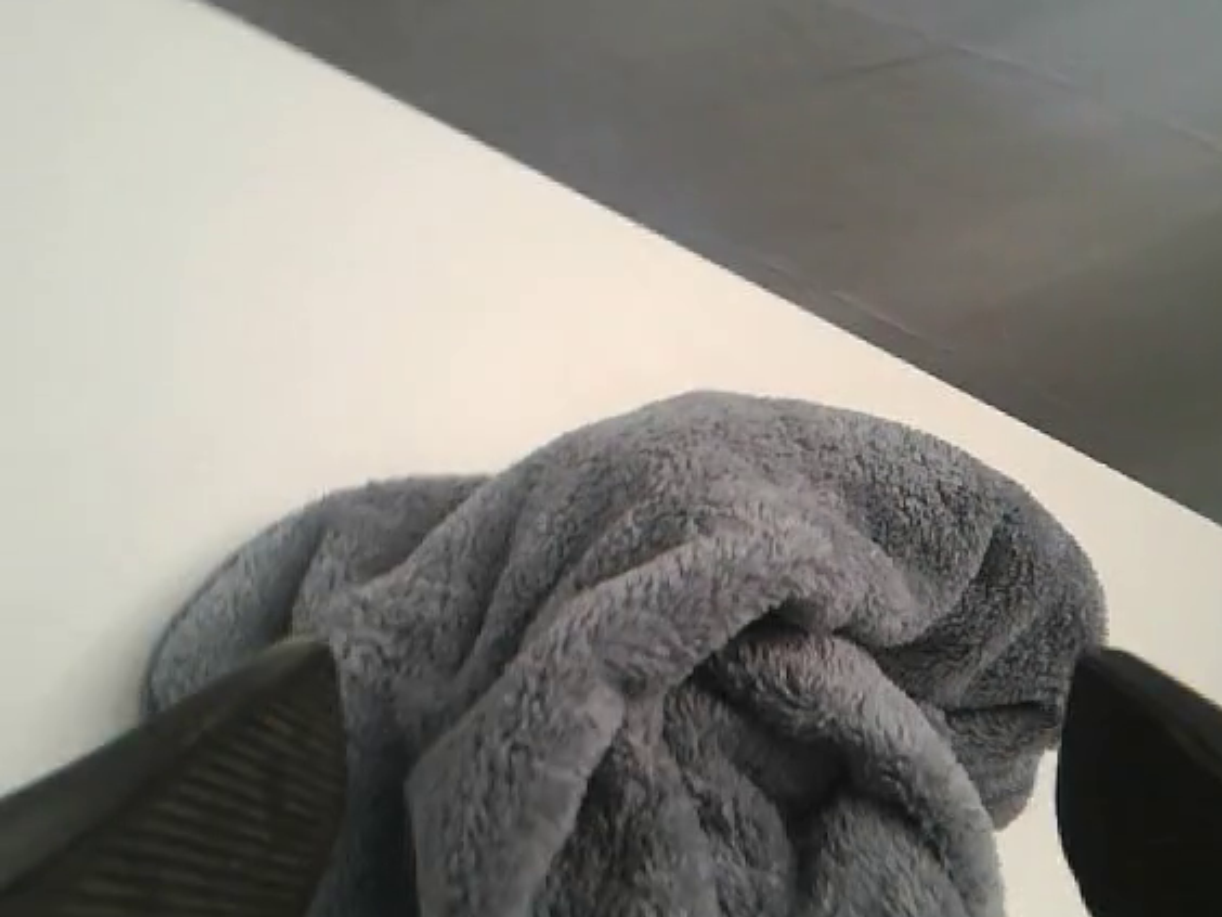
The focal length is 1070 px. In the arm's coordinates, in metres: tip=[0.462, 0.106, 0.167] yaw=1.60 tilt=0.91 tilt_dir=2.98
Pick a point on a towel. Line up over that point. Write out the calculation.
Towel: at (748, 850)
Spot straight below the gripper: (576, 898)
Gap right in the picture ≈ 0.035 m
Gap up in the picture ≈ 0.012 m
Picture right, in the arm's axes = (cos(yaw), sin(yaw)) = (cos(1.60), sin(1.60)) = (-0.029, 1.000)
Picture up, in the arm's axes = (-sin(yaw), cos(yaw)) = (-1.000, -0.029)
Move = gap right × picture right + gap up × picture up = 0.035 × (-0.029, 1.000) + 0.012 × (-1.000, -0.029) = (-0.013, 0.035) m
New position = tip + move = (0.462, 0.106) + (-0.013, 0.035) = (0.449, 0.141) m
Length of the move = √((-0.013)² + 0.035²) = 0.037 m
Lined up before the move (within 0.02 m)? 0.037 ≥ 0.02, so no
